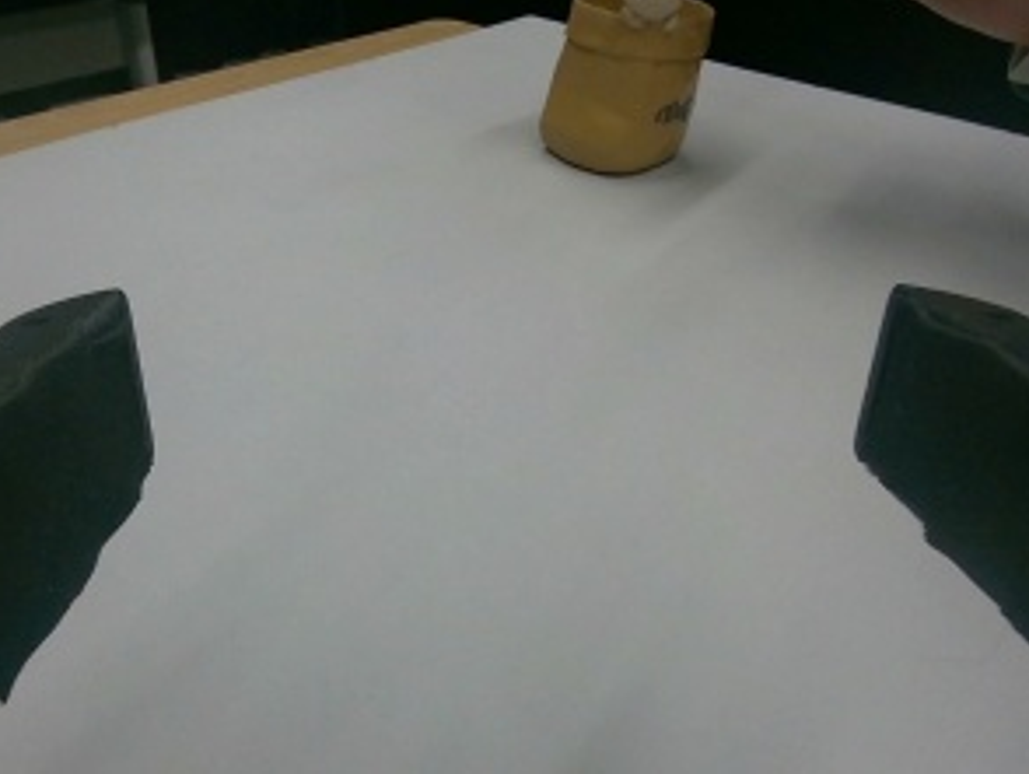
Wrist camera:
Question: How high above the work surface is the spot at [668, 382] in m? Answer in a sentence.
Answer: The spot at [668, 382] is 0.000 m above the work surface.

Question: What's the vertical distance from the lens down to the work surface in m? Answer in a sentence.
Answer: The camera is 0.162 m above the work surface.

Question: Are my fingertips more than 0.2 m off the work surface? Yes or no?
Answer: no

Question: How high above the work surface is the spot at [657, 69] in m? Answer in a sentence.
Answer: Relative to the work surface, the height of the spot at [657, 69] is 0.060 m.

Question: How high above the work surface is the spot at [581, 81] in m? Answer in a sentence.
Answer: The spot at [581, 81] is 0.048 m above the work surface.

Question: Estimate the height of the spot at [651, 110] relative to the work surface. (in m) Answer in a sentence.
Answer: The spot at [651, 110] is 0.039 m above the work surface.

